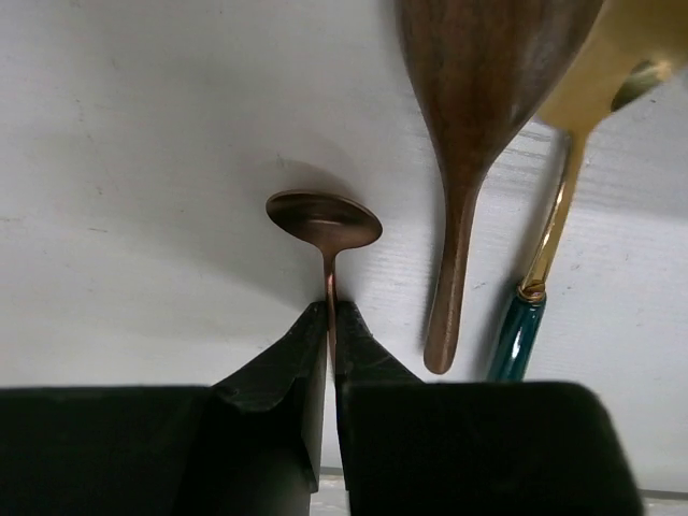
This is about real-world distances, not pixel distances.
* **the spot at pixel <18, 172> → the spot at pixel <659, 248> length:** 17.5 cm
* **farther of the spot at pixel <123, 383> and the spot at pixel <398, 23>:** The spot at pixel <123, 383>
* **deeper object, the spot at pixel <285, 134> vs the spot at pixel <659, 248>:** The spot at pixel <659, 248>
